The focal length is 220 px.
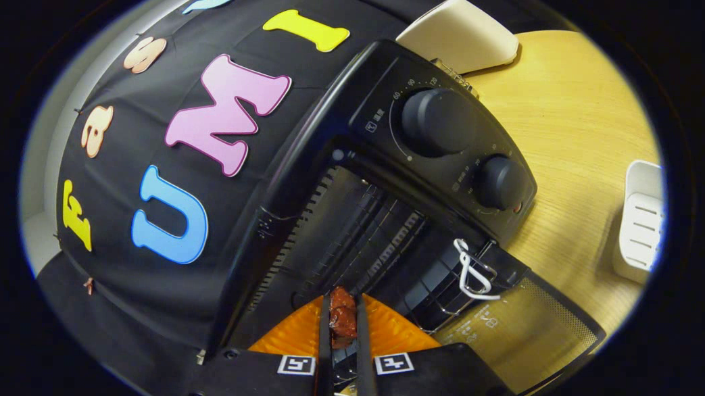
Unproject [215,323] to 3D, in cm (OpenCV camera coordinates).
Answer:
(-10.5, 11.1, 12.0)

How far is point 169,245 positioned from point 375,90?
2.711 feet

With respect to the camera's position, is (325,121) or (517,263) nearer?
(325,121)

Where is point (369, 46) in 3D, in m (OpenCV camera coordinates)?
(0.009, -0.082, 0.081)

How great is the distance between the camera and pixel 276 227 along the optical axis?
0.096m

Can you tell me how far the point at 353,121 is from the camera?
88mm

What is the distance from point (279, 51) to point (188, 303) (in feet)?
3.506

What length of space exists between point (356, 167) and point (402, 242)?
160mm

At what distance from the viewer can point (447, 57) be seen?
31.7 centimetres

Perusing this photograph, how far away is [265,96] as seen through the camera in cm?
54.9

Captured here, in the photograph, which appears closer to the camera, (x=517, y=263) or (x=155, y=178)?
(x=517, y=263)

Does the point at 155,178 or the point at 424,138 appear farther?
the point at 155,178

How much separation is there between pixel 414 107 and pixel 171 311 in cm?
103.5

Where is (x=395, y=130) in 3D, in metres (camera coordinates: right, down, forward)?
(0.019, -0.034, 0.093)

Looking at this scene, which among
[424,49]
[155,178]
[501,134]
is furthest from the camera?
[155,178]

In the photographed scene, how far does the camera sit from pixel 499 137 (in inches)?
4.17

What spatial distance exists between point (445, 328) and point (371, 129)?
199 mm

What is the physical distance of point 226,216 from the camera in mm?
600

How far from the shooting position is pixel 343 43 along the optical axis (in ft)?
1.825

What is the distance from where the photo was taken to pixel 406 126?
9.2cm

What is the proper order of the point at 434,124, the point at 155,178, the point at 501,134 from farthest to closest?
the point at 155,178
the point at 501,134
the point at 434,124

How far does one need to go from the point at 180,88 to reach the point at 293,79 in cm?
38.7

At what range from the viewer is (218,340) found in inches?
5.00
